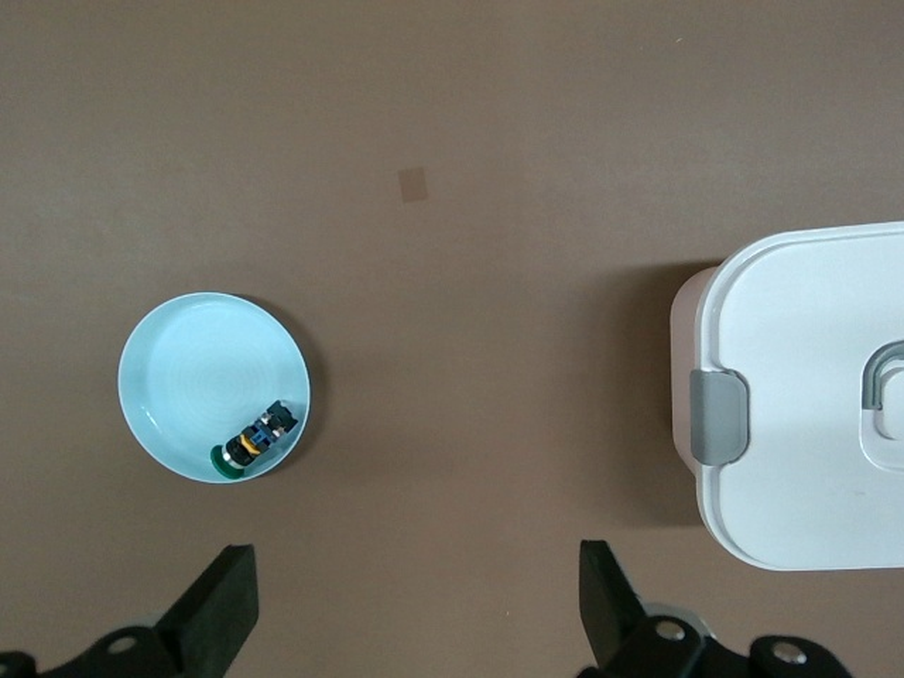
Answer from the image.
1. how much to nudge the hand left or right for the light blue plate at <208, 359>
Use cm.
Left: 23.3cm
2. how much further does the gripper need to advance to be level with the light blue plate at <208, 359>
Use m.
0.373m
